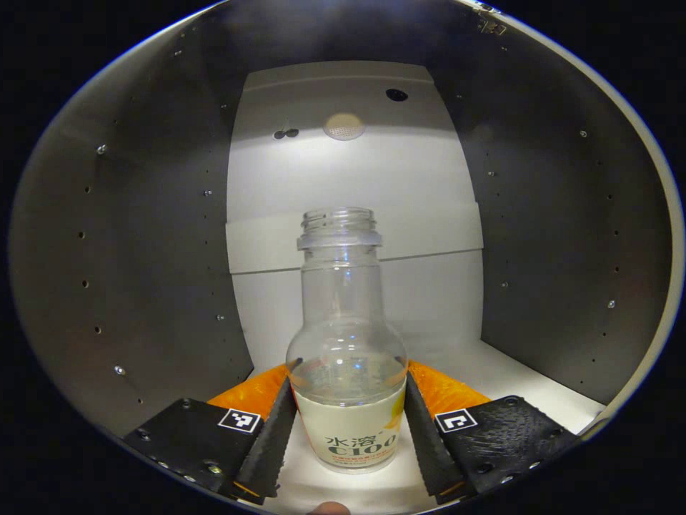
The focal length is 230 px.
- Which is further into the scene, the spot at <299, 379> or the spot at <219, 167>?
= spot at <219, 167>
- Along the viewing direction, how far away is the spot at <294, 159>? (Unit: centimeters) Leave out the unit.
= 26.6
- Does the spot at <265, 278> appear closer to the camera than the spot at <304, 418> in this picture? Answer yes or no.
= No
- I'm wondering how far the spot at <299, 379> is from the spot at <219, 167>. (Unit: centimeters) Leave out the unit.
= 28.0
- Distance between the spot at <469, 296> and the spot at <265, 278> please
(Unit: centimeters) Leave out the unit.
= 26.0
